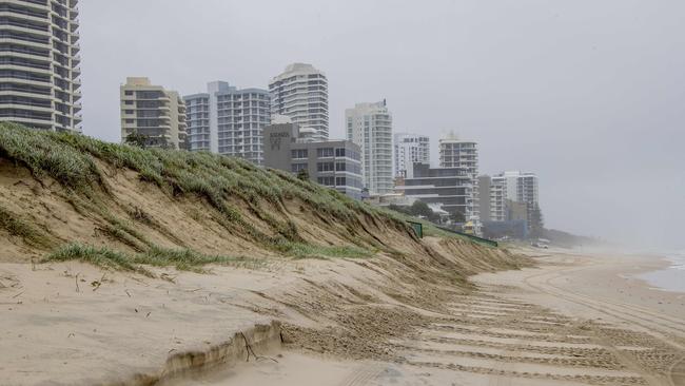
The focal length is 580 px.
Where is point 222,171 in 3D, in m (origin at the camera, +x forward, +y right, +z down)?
(18.89, -3.86, -0.70)

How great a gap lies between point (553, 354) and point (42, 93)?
68.3 metres

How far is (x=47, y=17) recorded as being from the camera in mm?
67438

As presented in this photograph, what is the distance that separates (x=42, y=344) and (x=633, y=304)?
15.4 metres

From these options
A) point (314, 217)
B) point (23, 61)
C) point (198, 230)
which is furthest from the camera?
point (23, 61)

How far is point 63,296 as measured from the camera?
5.79 metres

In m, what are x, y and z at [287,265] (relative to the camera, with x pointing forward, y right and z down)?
(11.45, -1.08, 1.41)

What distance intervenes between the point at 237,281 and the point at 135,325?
11.4 ft

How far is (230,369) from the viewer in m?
5.10

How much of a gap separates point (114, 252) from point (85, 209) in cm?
273

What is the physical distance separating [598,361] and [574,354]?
390 millimetres

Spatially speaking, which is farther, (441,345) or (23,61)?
(23,61)

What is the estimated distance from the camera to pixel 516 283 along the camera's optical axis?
23.3 metres

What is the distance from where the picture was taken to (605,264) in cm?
4778

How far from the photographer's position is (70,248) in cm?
749

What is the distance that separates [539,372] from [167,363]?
4082 millimetres

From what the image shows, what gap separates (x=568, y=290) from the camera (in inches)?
813

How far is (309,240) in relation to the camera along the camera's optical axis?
18.1 meters

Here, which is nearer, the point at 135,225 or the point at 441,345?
the point at 441,345

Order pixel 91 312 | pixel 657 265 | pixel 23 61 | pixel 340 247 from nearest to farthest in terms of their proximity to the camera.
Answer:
pixel 91 312, pixel 340 247, pixel 657 265, pixel 23 61

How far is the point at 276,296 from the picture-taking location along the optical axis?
804cm

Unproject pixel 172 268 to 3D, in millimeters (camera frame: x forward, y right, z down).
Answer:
(8820, -2567, 1137)

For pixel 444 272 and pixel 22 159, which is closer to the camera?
pixel 22 159
